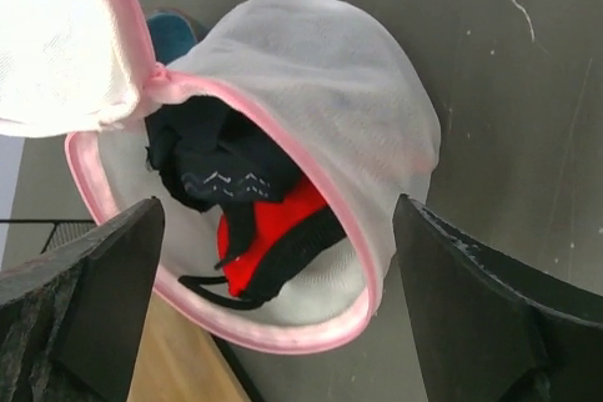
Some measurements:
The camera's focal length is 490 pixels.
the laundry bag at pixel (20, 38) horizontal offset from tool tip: 0.10 m to the left
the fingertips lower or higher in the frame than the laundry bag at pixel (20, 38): lower
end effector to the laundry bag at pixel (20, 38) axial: 0.08 m
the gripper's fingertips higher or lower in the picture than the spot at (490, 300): higher
